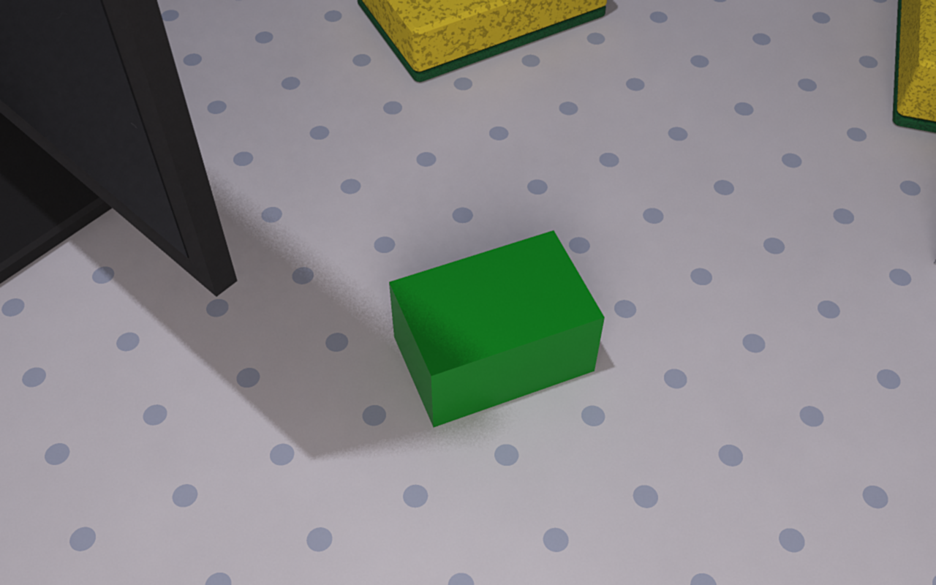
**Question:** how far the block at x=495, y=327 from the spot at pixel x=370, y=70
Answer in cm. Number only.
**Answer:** 19.3

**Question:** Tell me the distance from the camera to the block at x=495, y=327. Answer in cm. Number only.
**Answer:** 38.8

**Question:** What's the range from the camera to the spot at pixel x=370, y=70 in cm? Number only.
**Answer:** 52.5

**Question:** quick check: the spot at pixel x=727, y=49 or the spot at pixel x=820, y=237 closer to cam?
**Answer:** spot at pixel x=820, y=237

